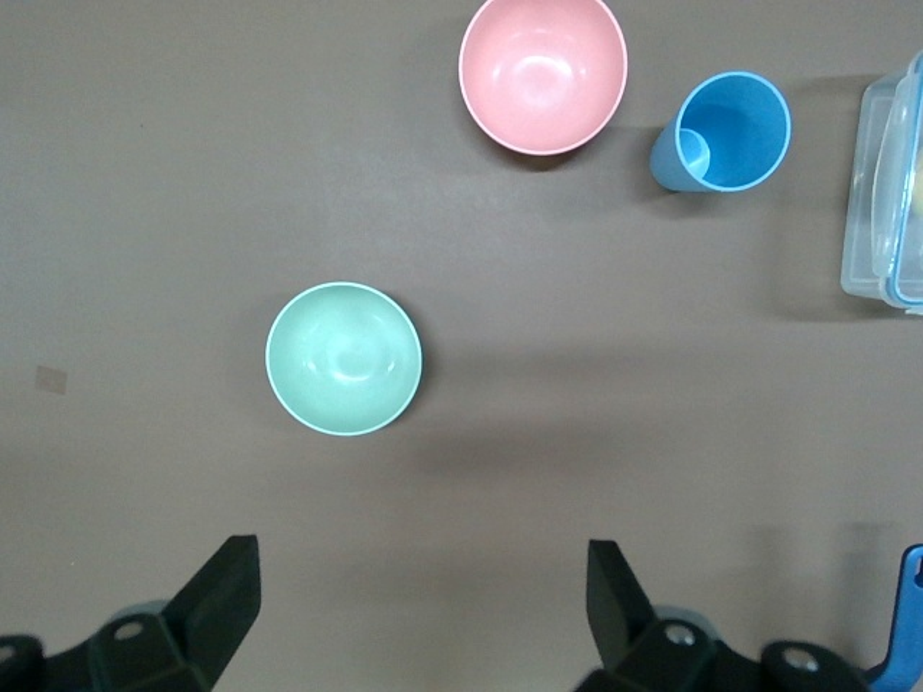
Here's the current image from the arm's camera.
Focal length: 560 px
[request] to point at the green bowl near column 343, row 356 how must the gripper move in left right and up down
[1] 4 inches to the left, 0 inches up
[2] 4 inches to the right, 0 inches up
[reply] 1
[request] sideways offset the pink bowl near column 542, row 64 vs gripper
[1] 3 inches to the right
[2] 3 inches to the left
[reply] 1
[request] Work out how far the green bowl near column 343, row 356 is from the camera's viewpoint.
[1] 21 inches
[2] 33 inches
[reply] 1
[request] How far should the end effector advance along its axis to be level with the pink bowl near column 542, row 64?
[1] 14 inches
[2] 145 inches
[3] 30 inches
[4] 66 inches
[reply] 1
